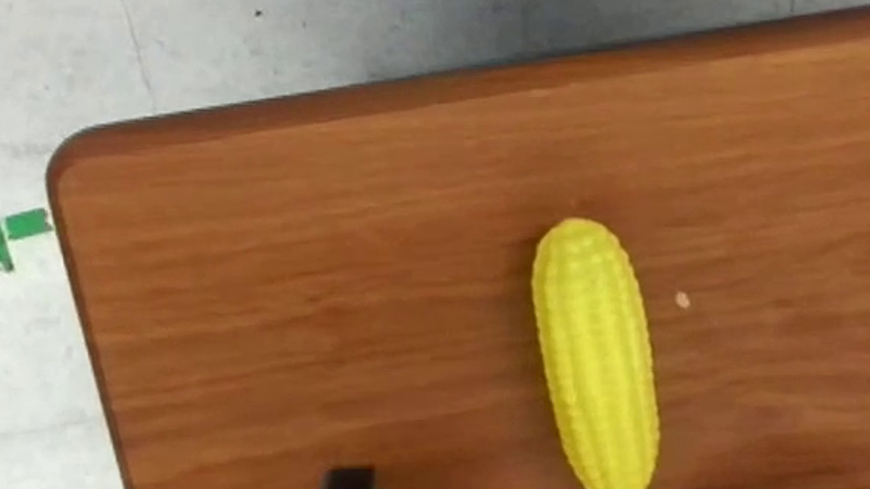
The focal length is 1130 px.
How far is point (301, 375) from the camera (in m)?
0.374
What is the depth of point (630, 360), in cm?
34.5
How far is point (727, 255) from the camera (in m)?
0.369
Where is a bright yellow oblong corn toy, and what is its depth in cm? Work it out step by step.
Pixel: (588, 303)
Opposite edges: (545, 370), (650, 352)
Size in the image = √((650 − 545)² + (370 − 352)²) = 107 px
Real size ≈ 3.3 cm
Distance = focal length × real size ÷ size in the image = 1130 × 3.3 ÷ 107 = 34.9 cm
